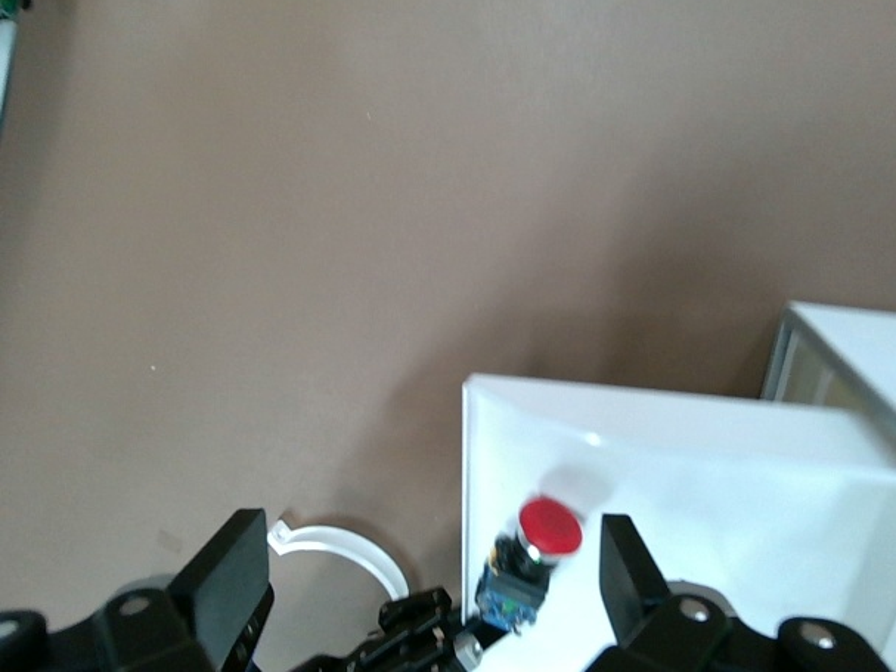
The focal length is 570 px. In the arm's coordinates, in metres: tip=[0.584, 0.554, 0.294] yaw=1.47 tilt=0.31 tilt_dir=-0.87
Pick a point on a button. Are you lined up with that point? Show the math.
Button: pixel (533, 547)
Where the gripper would land: (542, 270)
Gap right in the image ~ 0.017 m
Gap up in the image ~ -0.104 m
Image right, in the arm's axes = (cos(yaw), sin(yaw)) = (cos(1.47), sin(1.47)) = (0.101, 0.995)
Image up, in the arm's axes = (-sin(yaw), cos(yaw)) = (-0.995, 0.101)
Move = gap right * image right + gap up * image up = 0.017 * (0.101, 0.995) + (-0.104) * (-0.995, 0.101) = (0.105, 0.006) m
Goal = tip + move = (0.584, 0.554) + (0.105, 0.006) = (0.689, 0.560) m
Distance to move = sqrt(0.105**2 + 0.006**2) = 0.105 m
Lined up (within 0.02 m)? 0.105 >= 0.02, so no
